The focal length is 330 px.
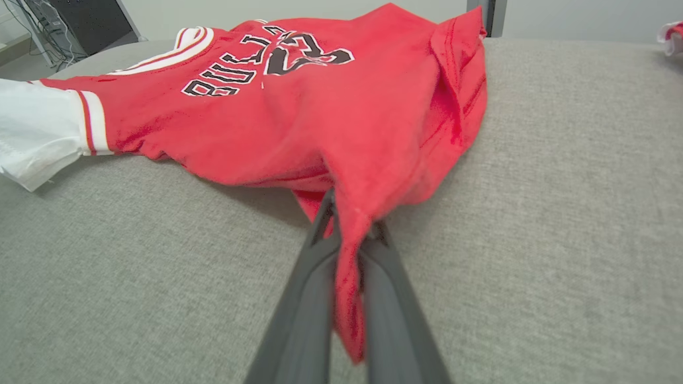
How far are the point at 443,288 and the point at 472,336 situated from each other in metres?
0.020

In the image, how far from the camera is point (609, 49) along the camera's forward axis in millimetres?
260

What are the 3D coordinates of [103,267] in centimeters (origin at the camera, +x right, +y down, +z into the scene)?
(-13.1, 4.1, 18.0)

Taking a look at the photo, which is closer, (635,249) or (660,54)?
(635,249)

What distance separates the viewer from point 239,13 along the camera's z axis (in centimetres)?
77.7

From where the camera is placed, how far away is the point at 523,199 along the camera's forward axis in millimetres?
154

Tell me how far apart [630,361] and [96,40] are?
245.5 cm

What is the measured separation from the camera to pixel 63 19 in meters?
1.629

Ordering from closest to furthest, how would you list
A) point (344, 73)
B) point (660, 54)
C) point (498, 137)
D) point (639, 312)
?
1. point (639, 312)
2. point (498, 137)
3. point (344, 73)
4. point (660, 54)

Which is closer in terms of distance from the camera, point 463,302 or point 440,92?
point 463,302

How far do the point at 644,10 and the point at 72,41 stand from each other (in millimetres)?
2383

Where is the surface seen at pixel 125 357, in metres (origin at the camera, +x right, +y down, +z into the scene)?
(-0.096, 0.073, 0.145)

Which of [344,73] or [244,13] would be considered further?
[244,13]

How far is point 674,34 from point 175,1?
102.2 cm

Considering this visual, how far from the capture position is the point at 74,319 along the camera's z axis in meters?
0.164

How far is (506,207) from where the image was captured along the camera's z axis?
0.152 metres

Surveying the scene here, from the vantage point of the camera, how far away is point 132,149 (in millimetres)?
242

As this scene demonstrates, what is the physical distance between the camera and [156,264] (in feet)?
0.568

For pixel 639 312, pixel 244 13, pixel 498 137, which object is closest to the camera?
pixel 639 312

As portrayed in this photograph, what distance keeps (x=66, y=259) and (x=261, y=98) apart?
0.158m

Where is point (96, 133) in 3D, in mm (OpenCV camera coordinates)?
(-181, -43, 237)

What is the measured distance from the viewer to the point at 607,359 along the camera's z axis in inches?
4.15

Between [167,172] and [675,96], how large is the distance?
340 millimetres
